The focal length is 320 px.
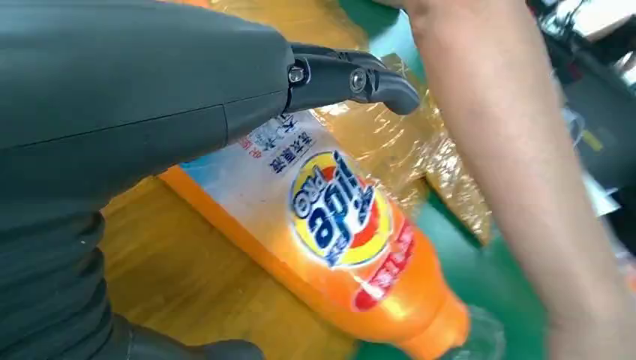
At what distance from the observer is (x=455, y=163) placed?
0.387 m

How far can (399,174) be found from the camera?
0.311 m

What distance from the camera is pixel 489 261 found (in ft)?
1.109

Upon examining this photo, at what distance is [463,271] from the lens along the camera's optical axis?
0.988 feet

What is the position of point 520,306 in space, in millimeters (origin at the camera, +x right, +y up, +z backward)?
(208, -131, -334)

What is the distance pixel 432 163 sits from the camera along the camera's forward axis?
354mm

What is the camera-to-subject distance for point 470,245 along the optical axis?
33.2cm

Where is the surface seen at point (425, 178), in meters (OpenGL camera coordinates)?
(0.107, 0.003, -0.336)

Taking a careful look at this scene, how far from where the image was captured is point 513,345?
0.291 meters

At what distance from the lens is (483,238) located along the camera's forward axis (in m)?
0.351

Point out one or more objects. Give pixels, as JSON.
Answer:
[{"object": "orange Tide bottle", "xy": [337, 225]}]
